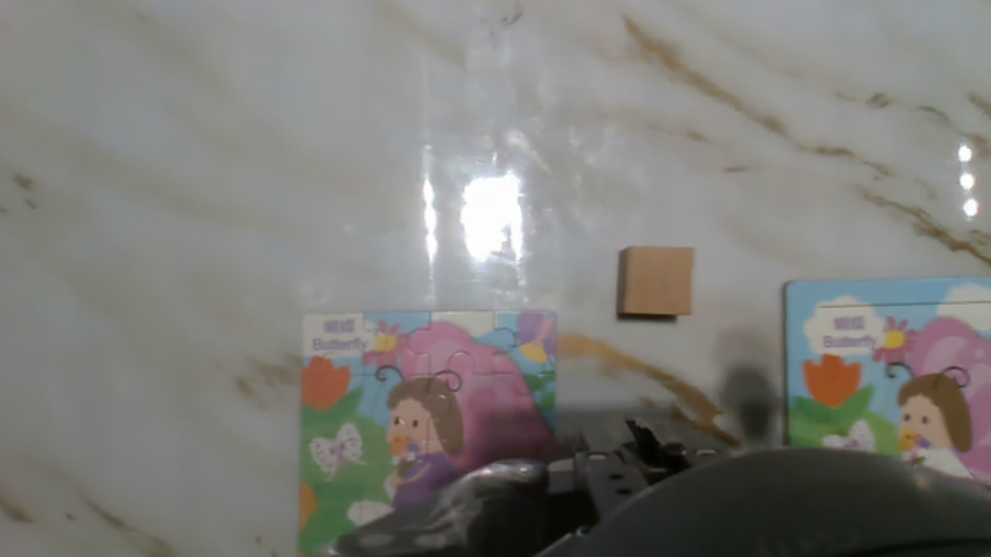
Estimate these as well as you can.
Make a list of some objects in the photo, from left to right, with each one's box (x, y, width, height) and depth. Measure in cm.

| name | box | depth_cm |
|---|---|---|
| colorful butterfly jigsaw puzzle | [299, 311, 258, 246] | 33.3 |
| wooden block | [618, 246, 76, 70] | 30.7 |
| colorful butterfly jigsaw puzzle | [785, 278, 206, 205] | 33.7 |

